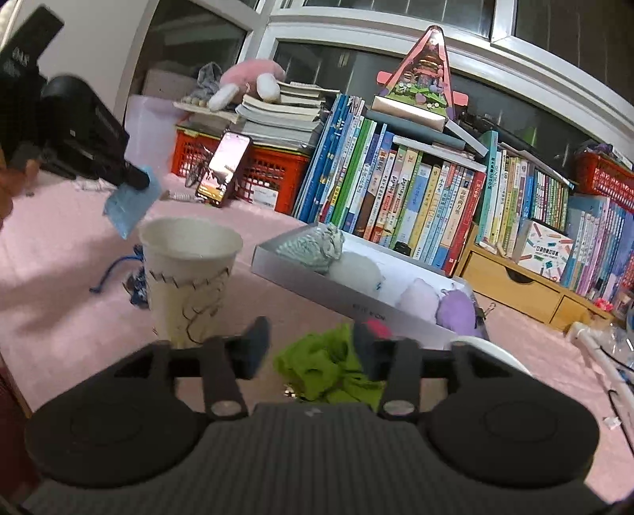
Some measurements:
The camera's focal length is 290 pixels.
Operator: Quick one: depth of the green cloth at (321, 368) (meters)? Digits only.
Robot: 0.180
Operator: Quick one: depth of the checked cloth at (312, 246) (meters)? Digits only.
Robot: 0.348
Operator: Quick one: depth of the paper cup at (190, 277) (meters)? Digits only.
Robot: 0.170
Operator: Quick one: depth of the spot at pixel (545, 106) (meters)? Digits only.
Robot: 0.513
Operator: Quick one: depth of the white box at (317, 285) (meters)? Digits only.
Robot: 0.320
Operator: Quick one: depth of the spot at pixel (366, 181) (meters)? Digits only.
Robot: 0.589
